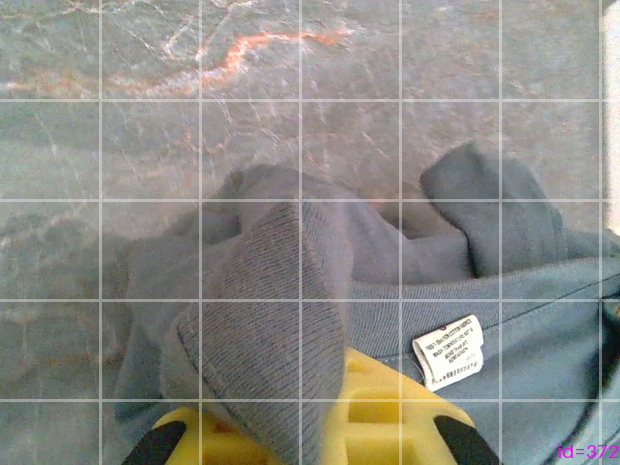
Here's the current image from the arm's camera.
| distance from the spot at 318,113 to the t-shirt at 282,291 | 167mm |
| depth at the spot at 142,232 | 154mm |
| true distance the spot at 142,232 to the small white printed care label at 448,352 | 123mm |
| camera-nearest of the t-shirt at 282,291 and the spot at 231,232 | The t-shirt at 282,291 |
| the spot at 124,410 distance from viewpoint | 137mm |
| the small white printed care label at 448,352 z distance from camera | 123mm |
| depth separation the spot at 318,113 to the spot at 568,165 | 187mm |
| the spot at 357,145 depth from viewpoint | 223mm |
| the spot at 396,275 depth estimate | 146mm |
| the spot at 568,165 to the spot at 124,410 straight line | 447mm |
